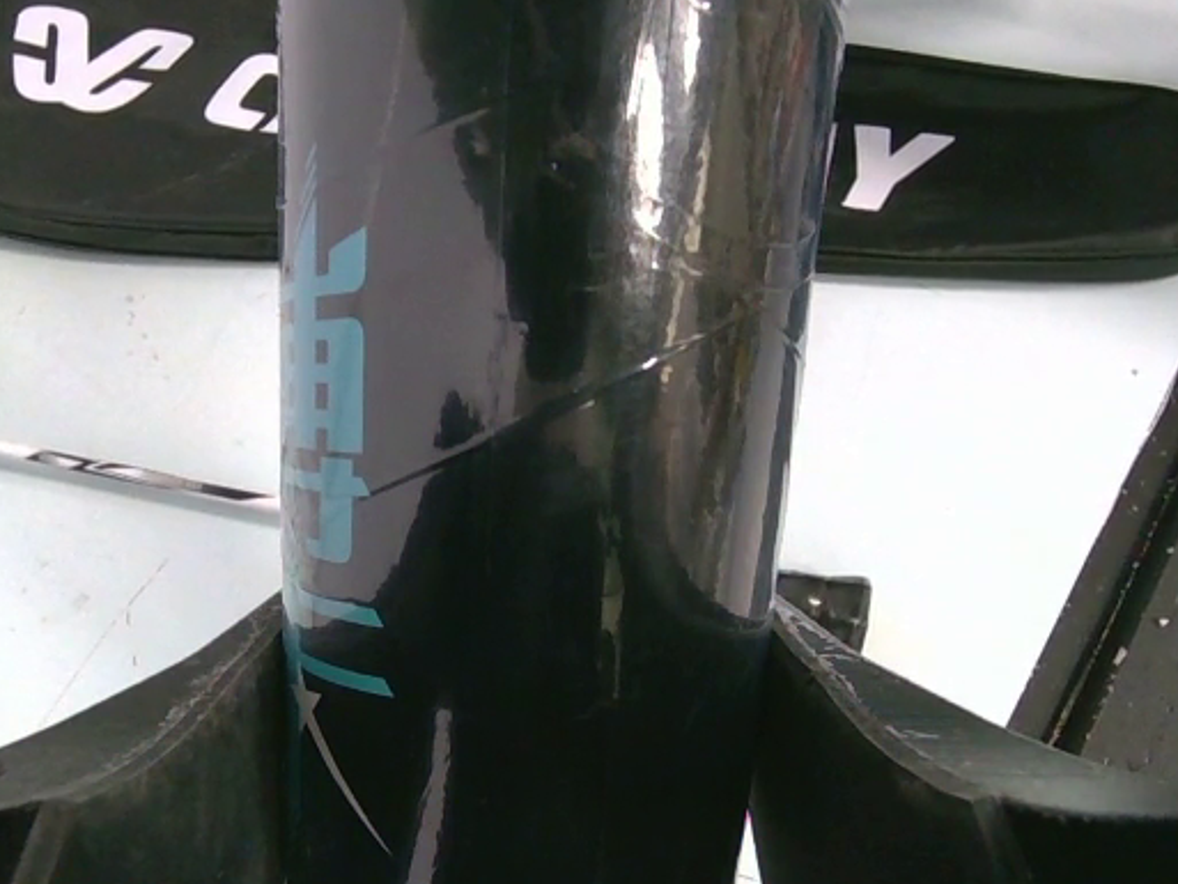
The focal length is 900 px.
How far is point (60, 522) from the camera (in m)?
0.390
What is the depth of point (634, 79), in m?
0.087
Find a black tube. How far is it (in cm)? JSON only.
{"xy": [556, 152], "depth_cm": 8.7}
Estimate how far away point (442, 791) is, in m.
0.100
